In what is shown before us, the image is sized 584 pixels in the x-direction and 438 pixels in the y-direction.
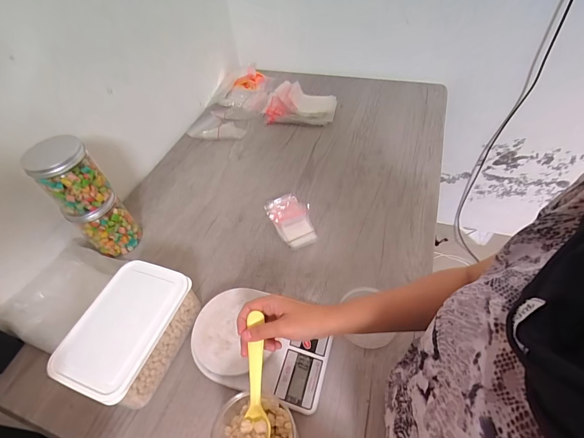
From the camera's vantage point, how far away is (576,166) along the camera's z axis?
105.5cm

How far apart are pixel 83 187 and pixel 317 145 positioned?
1.686 ft

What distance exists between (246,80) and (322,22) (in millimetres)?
345

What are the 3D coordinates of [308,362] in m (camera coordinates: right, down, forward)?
(0.024, 0.212, 0.468)

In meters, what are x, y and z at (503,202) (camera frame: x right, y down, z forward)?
(0.841, -0.064, 1.262)

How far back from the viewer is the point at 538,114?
0.958 m

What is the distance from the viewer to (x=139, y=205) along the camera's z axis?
0.764 m

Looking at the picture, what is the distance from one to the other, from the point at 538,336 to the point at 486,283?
0.085 m

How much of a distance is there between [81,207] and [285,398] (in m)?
0.456

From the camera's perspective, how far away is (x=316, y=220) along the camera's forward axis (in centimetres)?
66.1

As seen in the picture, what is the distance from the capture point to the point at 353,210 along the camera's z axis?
684 millimetres

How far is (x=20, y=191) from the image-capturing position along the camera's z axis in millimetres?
544

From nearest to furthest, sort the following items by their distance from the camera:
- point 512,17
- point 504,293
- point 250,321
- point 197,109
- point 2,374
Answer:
1. point 504,293
2. point 250,321
3. point 2,374
4. point 512,17
5. point 197,109

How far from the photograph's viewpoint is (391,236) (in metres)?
0.627

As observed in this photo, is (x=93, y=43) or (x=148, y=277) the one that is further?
(x=93, y=43)

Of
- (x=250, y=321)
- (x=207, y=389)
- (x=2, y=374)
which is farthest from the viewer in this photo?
(x=2, y=374)

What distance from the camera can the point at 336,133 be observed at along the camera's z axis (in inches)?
32.53

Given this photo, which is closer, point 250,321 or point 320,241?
point 250,321

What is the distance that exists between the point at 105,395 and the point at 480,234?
4.948 ft

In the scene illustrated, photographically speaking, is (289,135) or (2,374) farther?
(289,135)

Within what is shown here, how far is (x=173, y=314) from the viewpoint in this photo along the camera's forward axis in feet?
1.525

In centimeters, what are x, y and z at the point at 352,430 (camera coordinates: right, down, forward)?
(8.1, 28.3, 42.4)

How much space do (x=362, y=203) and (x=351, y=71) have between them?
0.658 metres
